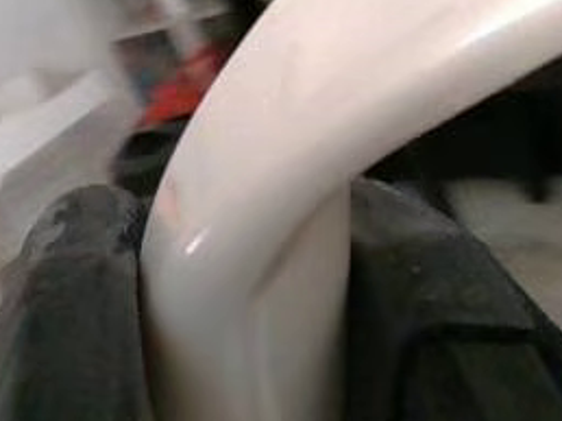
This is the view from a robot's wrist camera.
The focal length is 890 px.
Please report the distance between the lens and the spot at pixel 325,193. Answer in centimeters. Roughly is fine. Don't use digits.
Six centimetres
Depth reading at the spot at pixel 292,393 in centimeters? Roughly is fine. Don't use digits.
Eight centimetres
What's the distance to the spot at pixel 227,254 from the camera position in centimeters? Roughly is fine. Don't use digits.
Seven centimetres
